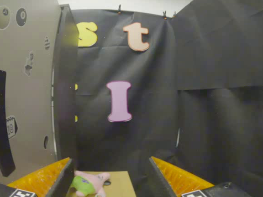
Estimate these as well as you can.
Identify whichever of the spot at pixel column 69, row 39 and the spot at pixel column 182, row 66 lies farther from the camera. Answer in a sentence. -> The spot at pixel column 182, row 66 lies farther out.
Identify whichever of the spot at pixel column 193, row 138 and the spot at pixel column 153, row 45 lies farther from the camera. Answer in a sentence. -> The spot at pixel column 153, row 45 lies farther out.
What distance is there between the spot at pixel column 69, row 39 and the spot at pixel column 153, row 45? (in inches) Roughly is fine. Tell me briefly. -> Around 25 in, point to point.
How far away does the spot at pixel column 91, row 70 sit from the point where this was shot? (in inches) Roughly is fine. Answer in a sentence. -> The camera is 37 in from the spot at pixel column 91, row 70.
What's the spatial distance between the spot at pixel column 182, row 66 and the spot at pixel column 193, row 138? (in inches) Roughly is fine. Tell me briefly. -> Roughly 21 in.
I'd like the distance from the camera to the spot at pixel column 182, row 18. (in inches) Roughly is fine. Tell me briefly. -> 33 in.
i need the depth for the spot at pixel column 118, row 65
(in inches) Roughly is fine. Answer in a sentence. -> That's 38 in.
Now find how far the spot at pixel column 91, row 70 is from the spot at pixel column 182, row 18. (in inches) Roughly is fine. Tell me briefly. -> 30 in or so.
